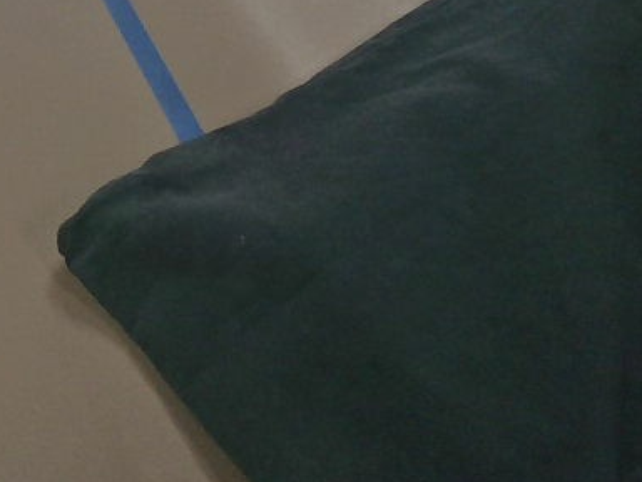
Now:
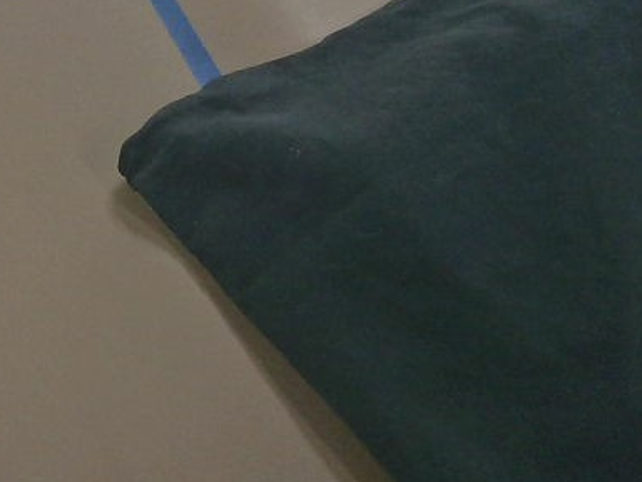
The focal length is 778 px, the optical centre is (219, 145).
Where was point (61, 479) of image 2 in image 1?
out of view
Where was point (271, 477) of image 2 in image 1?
out of view
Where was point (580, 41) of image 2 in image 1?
[548, 100]
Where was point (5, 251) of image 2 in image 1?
out of view
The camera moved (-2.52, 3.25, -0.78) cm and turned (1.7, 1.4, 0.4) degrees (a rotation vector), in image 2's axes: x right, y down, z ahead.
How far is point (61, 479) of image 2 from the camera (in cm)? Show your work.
In image 1: out of view, so can't triangulate
Depth ~ 23.8 cm
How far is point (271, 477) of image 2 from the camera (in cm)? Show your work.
In image 1: out of view, so can't triangulate
Depth ~ 23.8 cm
